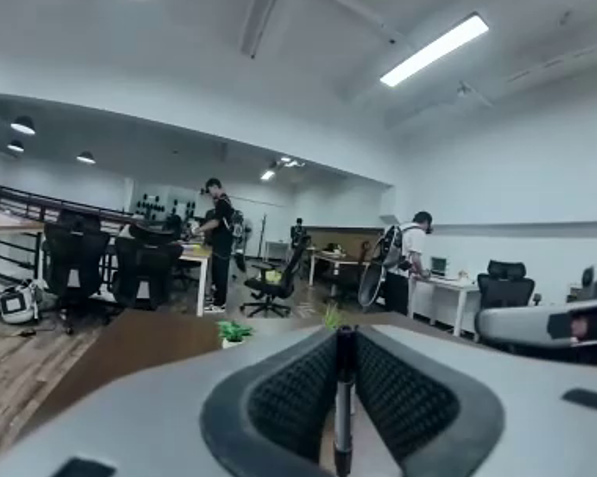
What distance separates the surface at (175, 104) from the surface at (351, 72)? 2.39 m.
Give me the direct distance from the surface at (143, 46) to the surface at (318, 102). 2.53 m.
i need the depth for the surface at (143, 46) 2.21 m.
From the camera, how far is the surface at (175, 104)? 2.49 m.
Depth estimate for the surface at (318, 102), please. 3.12 m.
